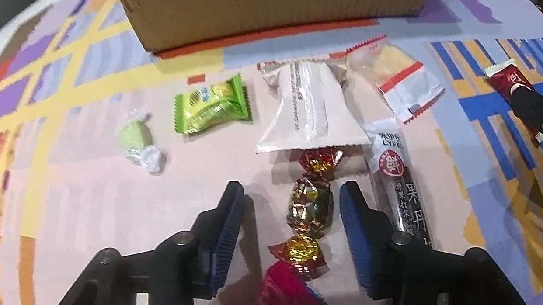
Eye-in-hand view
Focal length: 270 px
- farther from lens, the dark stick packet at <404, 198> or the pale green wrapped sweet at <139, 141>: the pale green wrapped sweet
